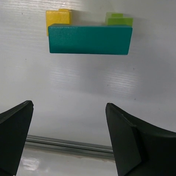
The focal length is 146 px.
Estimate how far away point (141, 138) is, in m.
0.071
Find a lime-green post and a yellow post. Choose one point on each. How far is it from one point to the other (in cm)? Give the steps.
Lime-green post: pixel (118, 18), depth ~ 14.3 cm
Yellow post: pixel (56, 17), depth ~ 14.9 cm
Gap in the image plane ~ 6.2 cm
Depth gap = 14.9 - 14.3 = 0.6 cm
Straight-line distance = sqrt(gap in the image plane**2 + depth gap**2) = sqrt(6.2**2 + 0.6**2) = 6.2 cm
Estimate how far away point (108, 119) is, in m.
0.136
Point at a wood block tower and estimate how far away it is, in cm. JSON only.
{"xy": [90, 35], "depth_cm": 13.0}
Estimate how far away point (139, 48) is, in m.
0.227
